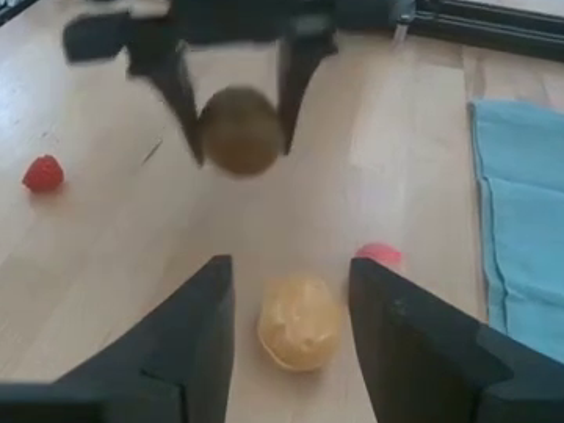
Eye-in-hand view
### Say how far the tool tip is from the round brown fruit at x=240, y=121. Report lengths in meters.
~0.202 m

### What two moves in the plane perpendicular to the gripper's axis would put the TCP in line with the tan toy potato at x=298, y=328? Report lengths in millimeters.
20 mm right, 90 mm down

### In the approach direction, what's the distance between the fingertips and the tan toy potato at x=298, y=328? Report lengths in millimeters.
~120 mm

